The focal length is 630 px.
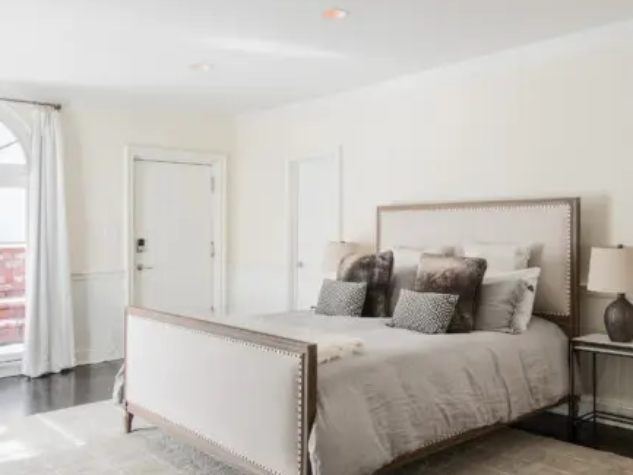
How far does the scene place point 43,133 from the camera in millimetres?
5658

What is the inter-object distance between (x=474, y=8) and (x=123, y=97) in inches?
141

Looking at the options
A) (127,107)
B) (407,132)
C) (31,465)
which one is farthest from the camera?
(127,107)

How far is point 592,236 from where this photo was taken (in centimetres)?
387

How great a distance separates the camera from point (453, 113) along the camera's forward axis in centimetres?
470

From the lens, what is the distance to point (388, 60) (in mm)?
4611

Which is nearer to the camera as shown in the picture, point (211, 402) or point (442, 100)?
point (211, 402)

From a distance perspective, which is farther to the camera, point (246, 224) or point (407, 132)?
point (246, 224)

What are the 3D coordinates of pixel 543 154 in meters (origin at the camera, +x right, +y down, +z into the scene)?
(1.54, -0.57, 4.12)

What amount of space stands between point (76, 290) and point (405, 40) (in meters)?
3.80

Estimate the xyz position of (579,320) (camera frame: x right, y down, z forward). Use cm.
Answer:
(169, 54, 389)

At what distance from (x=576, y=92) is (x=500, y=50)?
67cm

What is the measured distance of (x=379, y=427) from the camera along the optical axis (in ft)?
8.86

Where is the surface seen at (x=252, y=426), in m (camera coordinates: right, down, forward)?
(-0.27, 0.82, 2.77)

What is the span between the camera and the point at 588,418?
3881 millimetres

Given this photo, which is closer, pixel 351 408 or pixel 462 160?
pixel 351 408

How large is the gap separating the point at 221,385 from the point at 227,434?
23 centimetres

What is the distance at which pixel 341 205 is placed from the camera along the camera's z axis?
5661mm

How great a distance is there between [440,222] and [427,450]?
208cm

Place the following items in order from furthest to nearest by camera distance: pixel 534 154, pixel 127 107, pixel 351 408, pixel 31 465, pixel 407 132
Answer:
pixel 127 107 > pixel 407 132 > pixel 534 154 > pixel 31 465 > pixel 351 408

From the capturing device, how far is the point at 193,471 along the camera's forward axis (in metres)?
3.24

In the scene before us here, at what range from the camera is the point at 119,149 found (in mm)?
6219

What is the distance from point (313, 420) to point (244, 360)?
1.58 feet
